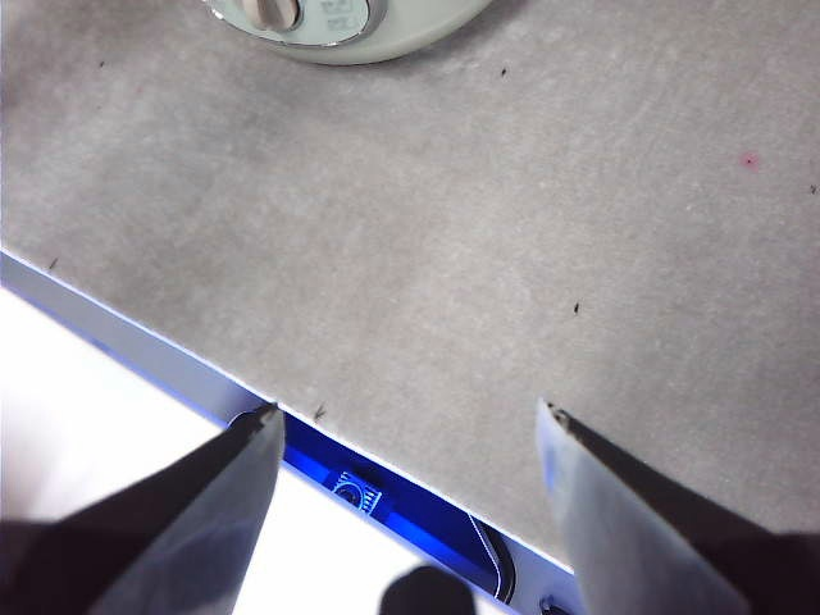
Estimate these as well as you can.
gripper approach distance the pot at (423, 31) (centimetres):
27
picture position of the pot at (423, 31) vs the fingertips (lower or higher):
higher
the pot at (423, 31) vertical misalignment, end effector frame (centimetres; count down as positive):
-10
